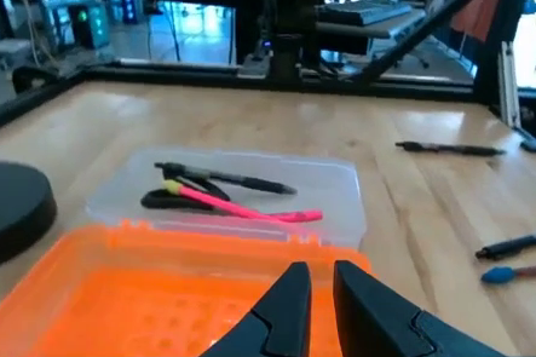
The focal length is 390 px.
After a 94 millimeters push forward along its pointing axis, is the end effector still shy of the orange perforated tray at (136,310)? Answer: Yes.
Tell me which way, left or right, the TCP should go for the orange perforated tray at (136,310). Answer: Left.
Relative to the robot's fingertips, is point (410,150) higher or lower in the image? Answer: Higher.
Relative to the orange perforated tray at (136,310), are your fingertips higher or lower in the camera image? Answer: Higher.
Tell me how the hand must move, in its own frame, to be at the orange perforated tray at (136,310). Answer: Left by 109 millimeters, down by 101 millimeters, forward by 127 millimeters.
